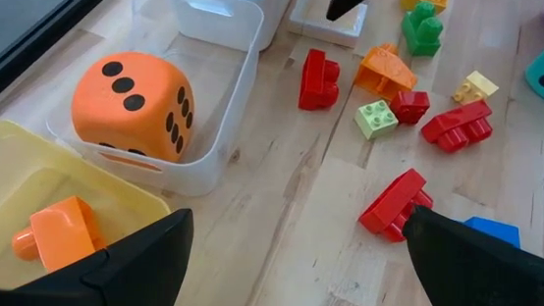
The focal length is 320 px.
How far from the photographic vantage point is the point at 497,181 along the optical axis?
1.075ft

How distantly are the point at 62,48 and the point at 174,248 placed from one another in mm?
413

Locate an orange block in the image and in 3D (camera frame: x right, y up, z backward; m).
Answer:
(56, 229), at (-0.175, -0.063, -0.252)

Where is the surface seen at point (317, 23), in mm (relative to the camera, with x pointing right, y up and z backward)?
(58, 166, -411)

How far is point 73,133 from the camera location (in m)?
0.334

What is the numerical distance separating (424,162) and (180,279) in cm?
30.8

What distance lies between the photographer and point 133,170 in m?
0.277

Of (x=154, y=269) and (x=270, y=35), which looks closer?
(x=154, y=269)

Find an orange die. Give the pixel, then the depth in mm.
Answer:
[135,97], 255 mm

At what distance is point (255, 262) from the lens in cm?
27.8

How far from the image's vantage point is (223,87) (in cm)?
37.4

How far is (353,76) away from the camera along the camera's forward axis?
1.283 feet

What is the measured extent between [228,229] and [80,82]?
6.96 inches

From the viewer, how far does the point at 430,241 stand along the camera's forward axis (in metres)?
0.090

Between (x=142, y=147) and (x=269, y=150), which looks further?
(x=269, y=150)

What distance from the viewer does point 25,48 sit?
1.207 ft

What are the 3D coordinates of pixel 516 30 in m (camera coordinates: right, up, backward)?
(0.341, 0.171, -0.449)

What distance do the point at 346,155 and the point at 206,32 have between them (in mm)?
222

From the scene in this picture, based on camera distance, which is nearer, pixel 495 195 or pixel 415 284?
pixel 415 284
